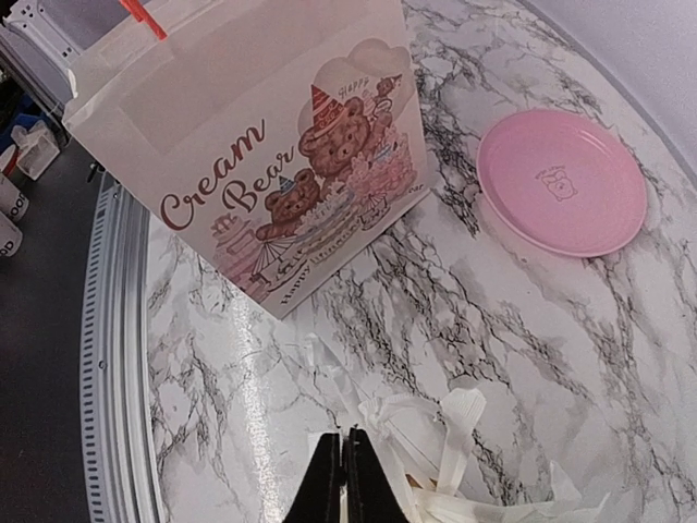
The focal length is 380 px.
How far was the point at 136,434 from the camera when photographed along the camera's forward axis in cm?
34.6

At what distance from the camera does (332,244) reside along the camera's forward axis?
346mm

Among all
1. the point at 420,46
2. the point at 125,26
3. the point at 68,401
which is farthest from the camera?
the point at 420,46

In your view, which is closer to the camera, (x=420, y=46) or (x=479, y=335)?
(x=479, y=335)

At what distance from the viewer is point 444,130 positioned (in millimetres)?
431

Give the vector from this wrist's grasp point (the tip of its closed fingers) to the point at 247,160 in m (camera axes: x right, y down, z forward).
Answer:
(-0.057, -0.112, 0.127)

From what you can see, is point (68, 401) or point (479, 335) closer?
point (479, 335)

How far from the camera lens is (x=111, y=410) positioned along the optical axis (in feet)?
1.20

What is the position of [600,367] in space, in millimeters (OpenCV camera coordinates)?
(238, 99, 275)

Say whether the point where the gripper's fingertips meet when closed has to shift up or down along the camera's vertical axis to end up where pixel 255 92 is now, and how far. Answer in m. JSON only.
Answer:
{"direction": "up", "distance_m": 0.145}

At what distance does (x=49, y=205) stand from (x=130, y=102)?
64.4 centimetres

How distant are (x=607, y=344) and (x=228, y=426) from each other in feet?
1.21

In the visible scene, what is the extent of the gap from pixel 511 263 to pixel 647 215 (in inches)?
7.38

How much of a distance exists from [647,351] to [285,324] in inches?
14.21

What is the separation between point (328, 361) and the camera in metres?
0.34

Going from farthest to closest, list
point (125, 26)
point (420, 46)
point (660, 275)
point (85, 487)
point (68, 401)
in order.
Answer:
point (420, 46) > point (68, 401) > point (85, 487) > point (660, 275) > point (125, 26)

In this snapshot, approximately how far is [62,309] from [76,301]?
0.04 metres

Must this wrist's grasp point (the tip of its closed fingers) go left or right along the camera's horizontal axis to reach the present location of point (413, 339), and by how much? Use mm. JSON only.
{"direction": "right", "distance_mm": 66}

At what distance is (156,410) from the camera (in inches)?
13.86

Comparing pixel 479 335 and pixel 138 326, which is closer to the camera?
pixel 479 335

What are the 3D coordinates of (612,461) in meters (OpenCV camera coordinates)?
(0.239, 0.177, 0.235)

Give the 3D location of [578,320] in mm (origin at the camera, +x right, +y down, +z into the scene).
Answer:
(224, 58, 299)

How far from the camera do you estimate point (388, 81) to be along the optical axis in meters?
0.25

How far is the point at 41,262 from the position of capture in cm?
51.7

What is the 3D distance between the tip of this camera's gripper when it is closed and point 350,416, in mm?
236

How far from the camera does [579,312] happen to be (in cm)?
30.3

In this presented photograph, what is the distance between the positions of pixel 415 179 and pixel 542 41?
1.291ft
